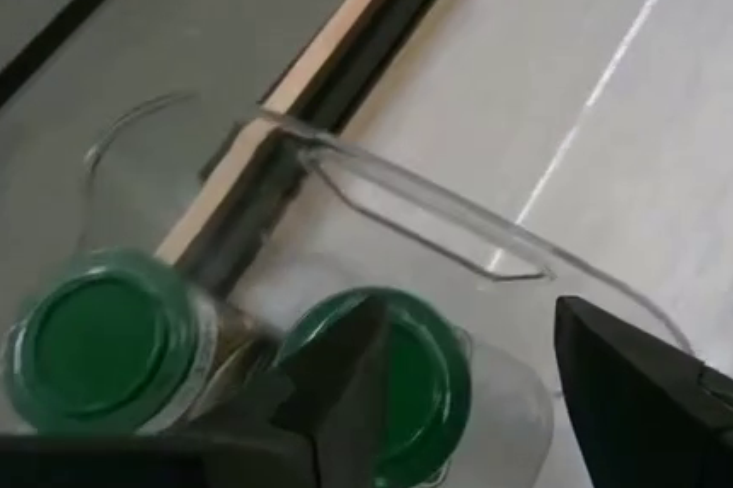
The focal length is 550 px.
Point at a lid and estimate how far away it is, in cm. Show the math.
Position in the image: (99, 354)
Edges: (9, 341), (195, 341)
Size in the image = 195 - 9 = 186 px
Physical size ≈ 3.8 cm
Distance = focal length · physical size / size in the image = 550 · 3.8 / 186 = 11.2 cm
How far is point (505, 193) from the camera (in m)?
0.26
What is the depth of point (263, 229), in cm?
25.1
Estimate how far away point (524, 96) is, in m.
0.27
